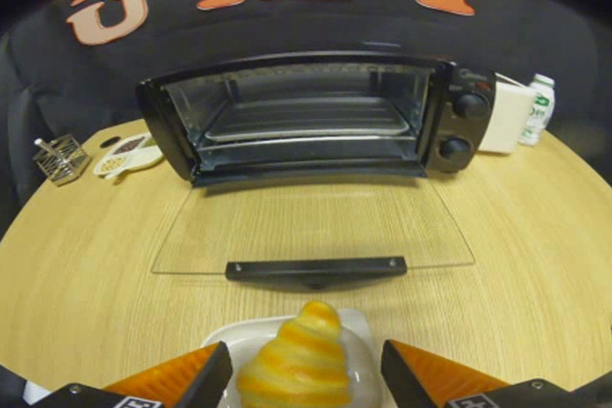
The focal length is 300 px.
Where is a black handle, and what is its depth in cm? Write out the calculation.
Pixel: (315, 269)
Edge pixels: (225, 275), (407, 269)
Size in the image = sqrt((407 - 225)^2 + (275 - 269)^2) = 182 px
True size ≈ 15.6 cm
Distance from the camera = focal length * true size / size in the image = 300 * 15.6 / 182 = 25.7 cm
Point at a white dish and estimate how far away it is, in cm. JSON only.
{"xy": [126, 155], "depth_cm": 49.6}
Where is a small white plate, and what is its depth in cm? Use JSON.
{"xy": [363, 381], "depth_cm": 21.7}
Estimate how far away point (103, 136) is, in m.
0.659
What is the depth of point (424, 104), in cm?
26.1
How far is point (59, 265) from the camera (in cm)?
35.2
